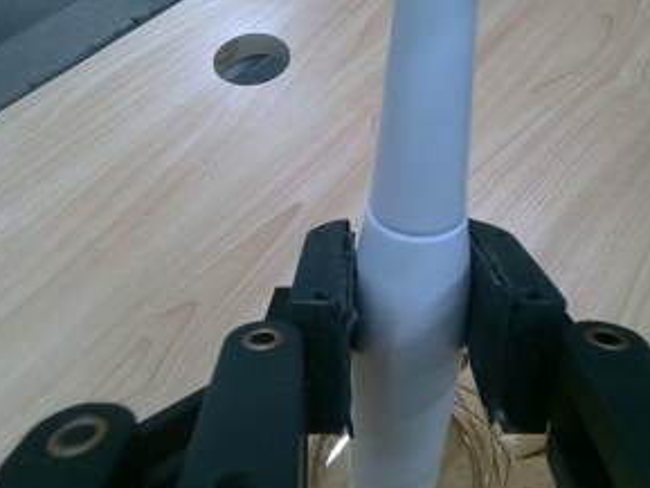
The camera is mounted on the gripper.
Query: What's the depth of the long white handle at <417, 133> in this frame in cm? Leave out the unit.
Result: 7.6
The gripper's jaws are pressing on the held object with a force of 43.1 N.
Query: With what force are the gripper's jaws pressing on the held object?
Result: The jaws are pressing with a force of 43.1 N.
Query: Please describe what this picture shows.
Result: A black two-jawed gripper holds a smooth, pale, rod-shaped object upright above a light wood-grain surface, with a clear amber-tinted item partly visible beneath it.
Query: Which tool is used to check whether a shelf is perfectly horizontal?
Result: A spirit level.
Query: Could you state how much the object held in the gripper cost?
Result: The price of the object cannot be determined from the photo.
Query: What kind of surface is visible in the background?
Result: The background shows a light-coloured surface with a wood-grain pattern and a round hole in it.
